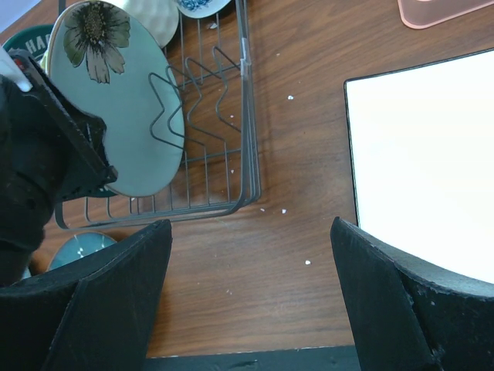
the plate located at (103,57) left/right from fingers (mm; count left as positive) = 151
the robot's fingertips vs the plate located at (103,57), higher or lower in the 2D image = lower
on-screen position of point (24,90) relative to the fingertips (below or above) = above
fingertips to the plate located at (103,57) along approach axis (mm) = 218
